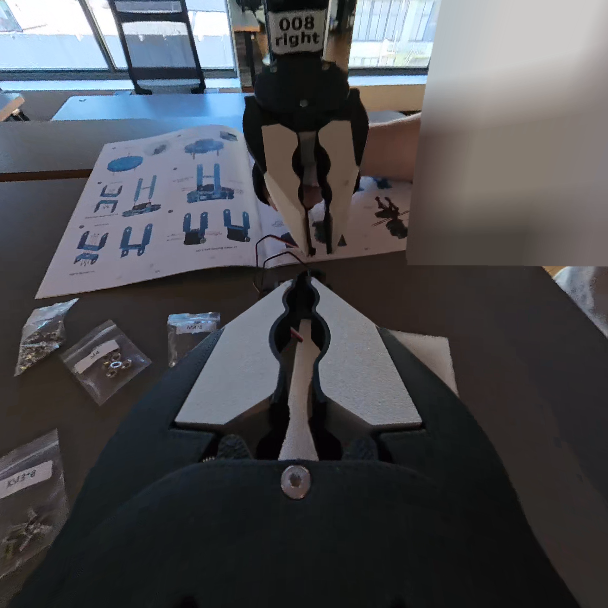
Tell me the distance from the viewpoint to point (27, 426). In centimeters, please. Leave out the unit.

16.8

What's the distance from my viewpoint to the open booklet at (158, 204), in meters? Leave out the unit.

0.293

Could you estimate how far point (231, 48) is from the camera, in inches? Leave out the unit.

94.7

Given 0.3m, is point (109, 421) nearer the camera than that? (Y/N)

Y

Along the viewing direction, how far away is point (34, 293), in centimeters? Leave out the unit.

22.6

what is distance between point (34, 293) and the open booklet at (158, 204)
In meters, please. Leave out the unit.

0.144

